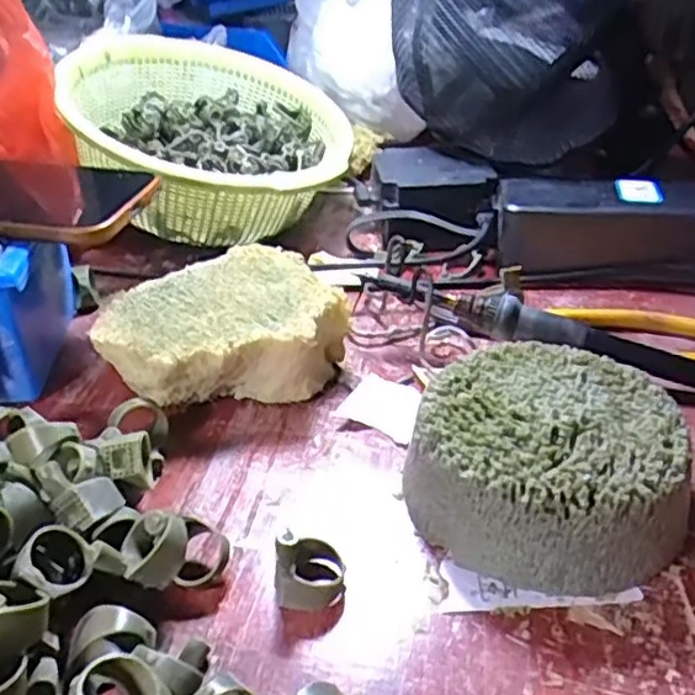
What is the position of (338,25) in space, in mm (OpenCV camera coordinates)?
(-8, -265, 606)

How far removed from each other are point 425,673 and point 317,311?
17.4 centimetres

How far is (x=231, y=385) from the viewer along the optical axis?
1.187 feet

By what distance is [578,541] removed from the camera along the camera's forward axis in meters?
0.254

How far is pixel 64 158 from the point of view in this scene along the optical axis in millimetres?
447

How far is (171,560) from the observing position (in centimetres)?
25.7

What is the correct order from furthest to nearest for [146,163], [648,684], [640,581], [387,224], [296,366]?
1. [387,224]
2. [146,163]
3. [296,366]
4. [640,581]
5. [648,684]

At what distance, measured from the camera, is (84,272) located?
44.2 centimetres

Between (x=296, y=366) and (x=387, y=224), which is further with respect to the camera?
(x=387, y=224)

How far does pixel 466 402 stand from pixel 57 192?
0.303m

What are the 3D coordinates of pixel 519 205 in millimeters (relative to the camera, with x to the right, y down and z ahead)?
(103, -85, 442)

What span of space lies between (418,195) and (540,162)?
9.5 centimetres

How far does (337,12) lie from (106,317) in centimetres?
37.3

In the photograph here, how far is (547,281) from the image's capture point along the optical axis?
459 mm

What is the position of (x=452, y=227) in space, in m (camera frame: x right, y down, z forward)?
(0.069, -0.079, 0.482)

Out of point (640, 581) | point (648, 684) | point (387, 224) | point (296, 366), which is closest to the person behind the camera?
point (648, 684)

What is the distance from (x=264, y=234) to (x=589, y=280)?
8.38 inches

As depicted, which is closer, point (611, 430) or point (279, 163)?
point (611, 430)

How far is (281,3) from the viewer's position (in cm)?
86.4

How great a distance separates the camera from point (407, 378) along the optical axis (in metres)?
0.381

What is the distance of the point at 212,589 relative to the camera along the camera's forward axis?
0.892ft

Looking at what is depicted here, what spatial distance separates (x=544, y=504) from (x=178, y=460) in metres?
0.164

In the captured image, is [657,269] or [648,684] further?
[657,269]
